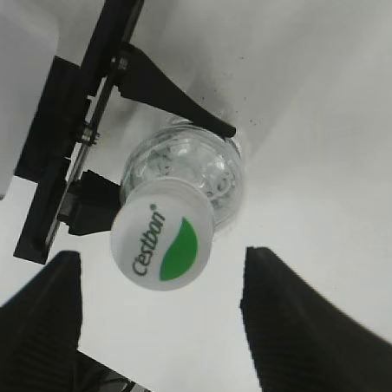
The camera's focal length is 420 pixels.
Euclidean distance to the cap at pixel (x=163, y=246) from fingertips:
1.2 centimeters
